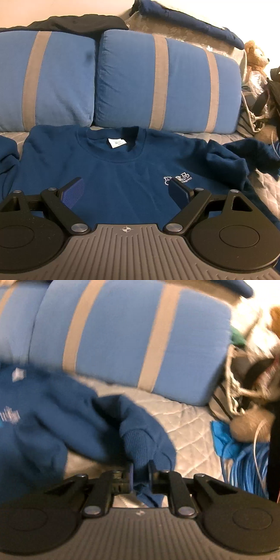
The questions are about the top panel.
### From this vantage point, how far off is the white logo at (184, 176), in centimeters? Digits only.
33.2

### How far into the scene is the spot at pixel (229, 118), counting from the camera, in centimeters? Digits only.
56.6

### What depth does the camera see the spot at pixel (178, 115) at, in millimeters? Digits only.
496

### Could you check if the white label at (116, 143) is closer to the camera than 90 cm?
Yes.

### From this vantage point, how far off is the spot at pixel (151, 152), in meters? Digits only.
0.390

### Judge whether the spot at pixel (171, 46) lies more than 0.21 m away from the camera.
Yes.

